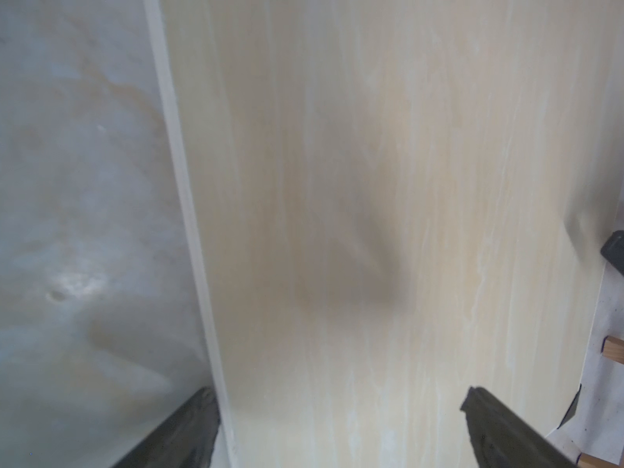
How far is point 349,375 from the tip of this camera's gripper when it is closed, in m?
0.02

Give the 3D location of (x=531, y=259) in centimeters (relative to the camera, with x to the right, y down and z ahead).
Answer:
(14.2, 1.5, 15.6)

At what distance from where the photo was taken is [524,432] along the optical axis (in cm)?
6.2

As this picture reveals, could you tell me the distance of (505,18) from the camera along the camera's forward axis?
118mm

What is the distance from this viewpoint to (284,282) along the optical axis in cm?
9.4

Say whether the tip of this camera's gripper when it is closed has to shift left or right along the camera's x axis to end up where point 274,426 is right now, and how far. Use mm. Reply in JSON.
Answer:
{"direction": "left", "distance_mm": 23}

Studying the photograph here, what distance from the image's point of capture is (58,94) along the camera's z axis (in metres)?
0.07

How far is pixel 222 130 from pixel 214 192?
1.7 cm

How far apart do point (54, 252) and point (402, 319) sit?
0.403ft

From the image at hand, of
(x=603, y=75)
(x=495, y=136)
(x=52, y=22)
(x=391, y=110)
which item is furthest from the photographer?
(x=603, y=75)

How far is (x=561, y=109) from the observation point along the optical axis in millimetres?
143

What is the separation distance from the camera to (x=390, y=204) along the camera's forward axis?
10.6cm

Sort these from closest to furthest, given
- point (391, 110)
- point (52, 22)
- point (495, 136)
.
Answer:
point (52, 22)
point (391, 110)
point (495, 136)

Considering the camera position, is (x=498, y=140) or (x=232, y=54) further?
(x=498, y=140)

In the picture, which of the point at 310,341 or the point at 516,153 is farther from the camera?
the point at 516,153

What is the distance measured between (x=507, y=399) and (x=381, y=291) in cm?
15.1

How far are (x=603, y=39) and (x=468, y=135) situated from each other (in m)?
0.13

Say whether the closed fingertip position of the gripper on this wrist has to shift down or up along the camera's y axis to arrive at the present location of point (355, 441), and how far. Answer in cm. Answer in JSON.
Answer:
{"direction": "down", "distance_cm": 3.7}

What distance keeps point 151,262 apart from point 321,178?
60 mm

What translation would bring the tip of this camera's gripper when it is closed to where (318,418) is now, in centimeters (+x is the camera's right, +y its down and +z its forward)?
(-0.6, 1.8, 1.5)

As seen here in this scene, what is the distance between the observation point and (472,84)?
0.11 m

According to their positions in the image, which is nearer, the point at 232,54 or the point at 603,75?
the point at 232,54

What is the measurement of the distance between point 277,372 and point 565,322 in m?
0.24

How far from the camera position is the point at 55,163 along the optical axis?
0.242 feet

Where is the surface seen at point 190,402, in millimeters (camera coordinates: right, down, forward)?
(-38, 50, 84)

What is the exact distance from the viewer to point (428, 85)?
0.344 ft

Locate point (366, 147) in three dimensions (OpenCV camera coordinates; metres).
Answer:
(0.021, -0.030, 0.099)
